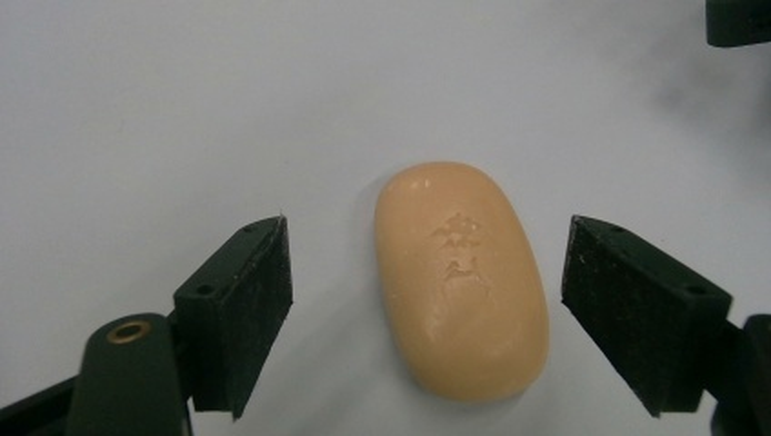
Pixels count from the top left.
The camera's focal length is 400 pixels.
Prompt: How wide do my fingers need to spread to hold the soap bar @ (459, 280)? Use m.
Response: About 0.055 m.

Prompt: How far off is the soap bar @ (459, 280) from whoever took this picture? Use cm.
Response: About 13.1 cm.

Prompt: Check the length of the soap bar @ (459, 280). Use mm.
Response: About 87 mm.

